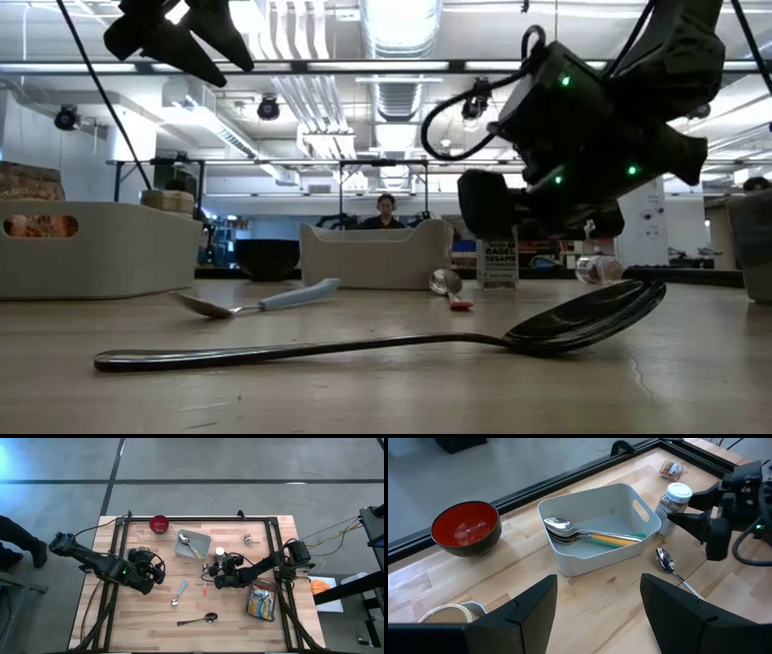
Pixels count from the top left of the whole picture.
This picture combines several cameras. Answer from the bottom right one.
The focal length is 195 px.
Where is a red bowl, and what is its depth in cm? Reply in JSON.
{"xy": [466, 528], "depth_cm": 37.2}
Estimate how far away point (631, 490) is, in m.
0.391
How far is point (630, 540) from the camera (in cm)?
37.3
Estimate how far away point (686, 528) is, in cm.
34.8
